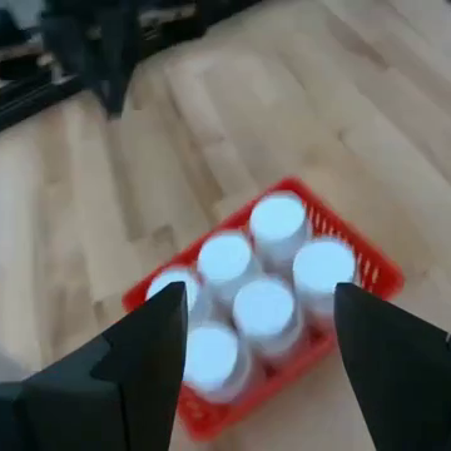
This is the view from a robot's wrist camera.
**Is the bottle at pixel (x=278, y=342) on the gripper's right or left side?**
right

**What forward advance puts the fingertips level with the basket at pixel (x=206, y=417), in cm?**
9.0

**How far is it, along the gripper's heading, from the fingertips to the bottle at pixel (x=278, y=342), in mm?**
100

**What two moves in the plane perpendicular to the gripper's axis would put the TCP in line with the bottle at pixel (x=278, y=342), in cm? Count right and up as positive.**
[2.0, -8.5]

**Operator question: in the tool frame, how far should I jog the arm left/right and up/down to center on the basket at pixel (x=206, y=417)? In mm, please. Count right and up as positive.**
[-22, -130]

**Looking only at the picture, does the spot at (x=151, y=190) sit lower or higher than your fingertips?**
higher

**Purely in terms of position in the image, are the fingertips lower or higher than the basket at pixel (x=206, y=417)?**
higher

